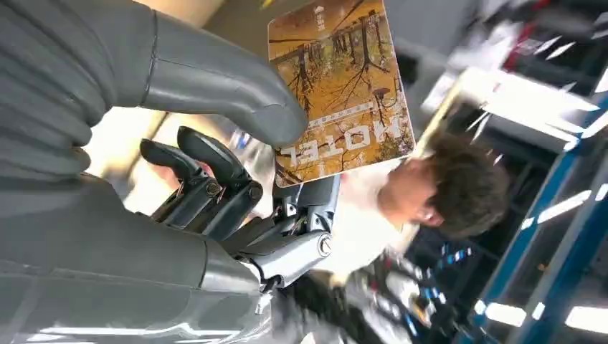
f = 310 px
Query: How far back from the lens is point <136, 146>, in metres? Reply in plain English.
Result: The camera sees point <136, 146> at a depth of 0.456 metres.
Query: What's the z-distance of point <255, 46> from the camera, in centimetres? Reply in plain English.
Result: The camera is separated from point <255, 46> by 36.0 centimetres.
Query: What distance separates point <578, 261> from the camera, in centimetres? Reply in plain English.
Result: Measured from the camera, point <578, 261> is 311.4 centimetres away.
